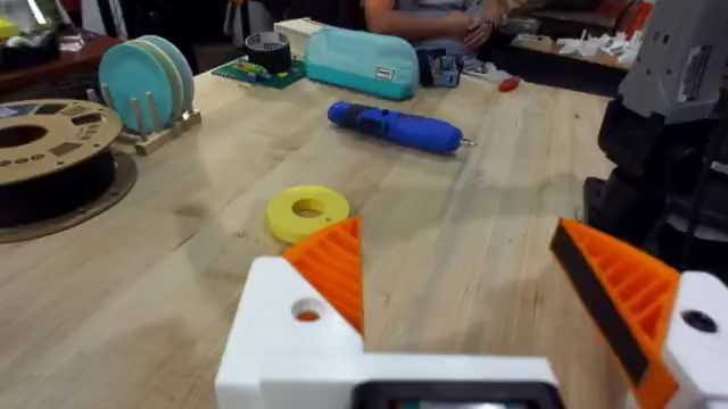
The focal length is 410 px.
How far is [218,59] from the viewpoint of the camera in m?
2.40

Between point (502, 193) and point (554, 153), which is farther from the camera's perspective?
point (554, 153)

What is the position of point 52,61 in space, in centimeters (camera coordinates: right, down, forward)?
(-84.2, -40.2, 113.3)

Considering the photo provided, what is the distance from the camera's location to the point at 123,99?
0.57 m

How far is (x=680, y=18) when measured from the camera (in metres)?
0.33

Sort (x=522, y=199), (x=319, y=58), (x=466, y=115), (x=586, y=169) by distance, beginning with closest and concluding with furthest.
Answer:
(x=522, y=199) → (x=586, y=169) → (x=466, y=115) → (x=319, y=58)

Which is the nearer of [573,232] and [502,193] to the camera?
[573,232]

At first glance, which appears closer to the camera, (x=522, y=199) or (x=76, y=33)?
(x=522, y=199)

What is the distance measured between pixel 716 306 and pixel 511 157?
48.8 cm

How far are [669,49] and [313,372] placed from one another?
39.3 centimetres

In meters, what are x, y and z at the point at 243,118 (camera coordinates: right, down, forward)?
(-0.187, -0.144, 0.664)

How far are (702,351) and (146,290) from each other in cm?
38.1

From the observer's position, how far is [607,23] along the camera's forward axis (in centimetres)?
157.5

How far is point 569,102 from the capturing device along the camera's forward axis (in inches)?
31.74

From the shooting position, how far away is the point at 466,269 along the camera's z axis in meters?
0.41

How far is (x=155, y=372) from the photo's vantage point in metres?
0.30

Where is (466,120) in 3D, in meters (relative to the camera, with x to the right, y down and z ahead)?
(0.181, -0.150, 0.708)

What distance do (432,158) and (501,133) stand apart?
0.16m

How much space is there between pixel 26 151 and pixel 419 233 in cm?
41.1

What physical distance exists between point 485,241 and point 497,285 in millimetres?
65

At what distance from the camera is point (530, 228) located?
471 millimetres

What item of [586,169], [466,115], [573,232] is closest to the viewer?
[573,232]

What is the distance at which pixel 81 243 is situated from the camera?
0.41 m
